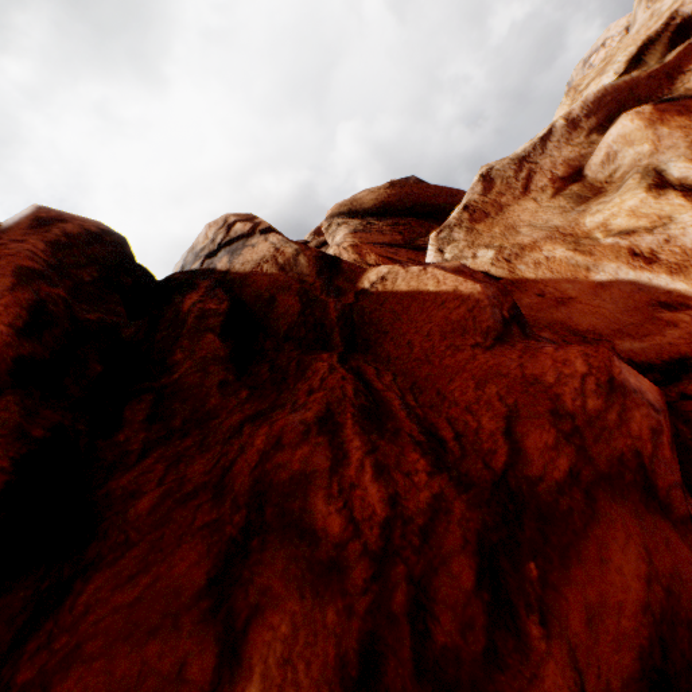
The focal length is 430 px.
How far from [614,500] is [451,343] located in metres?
2.04

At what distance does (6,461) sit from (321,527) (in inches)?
84.2

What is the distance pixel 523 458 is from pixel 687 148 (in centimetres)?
754

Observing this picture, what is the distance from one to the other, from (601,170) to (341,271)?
235 inches

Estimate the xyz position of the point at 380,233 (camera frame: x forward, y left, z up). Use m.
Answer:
(15.21, -1.25, 4.00)

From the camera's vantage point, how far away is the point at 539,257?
7.95 metres

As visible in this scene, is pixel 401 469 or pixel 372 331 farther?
pixel 372 331

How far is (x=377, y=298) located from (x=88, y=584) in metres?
4.34

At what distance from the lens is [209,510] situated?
9.30 ft

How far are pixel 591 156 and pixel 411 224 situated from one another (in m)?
7.43

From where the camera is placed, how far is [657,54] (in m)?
8.55

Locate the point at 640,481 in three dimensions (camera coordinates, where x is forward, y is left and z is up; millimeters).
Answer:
(3454, -2431, -1112)

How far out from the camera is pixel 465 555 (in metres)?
2.72

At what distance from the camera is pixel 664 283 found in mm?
6704

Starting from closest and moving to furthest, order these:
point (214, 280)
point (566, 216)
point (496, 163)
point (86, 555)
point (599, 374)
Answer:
point (86, 555) < point (599, 374) < point (214, 280) < point (566, 216) < point (496, 163)

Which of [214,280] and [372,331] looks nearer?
[372,331]

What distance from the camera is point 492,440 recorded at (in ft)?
11.6

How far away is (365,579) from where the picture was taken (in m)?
2.63

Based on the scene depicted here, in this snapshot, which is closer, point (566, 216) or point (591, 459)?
point (591, 459)

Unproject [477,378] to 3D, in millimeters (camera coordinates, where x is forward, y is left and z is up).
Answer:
(4122, -1280, -316)

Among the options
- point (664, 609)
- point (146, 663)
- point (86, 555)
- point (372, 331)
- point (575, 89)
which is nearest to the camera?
point (146, 663)

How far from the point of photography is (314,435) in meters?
3.35

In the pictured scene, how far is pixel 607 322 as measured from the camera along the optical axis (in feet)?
22.7
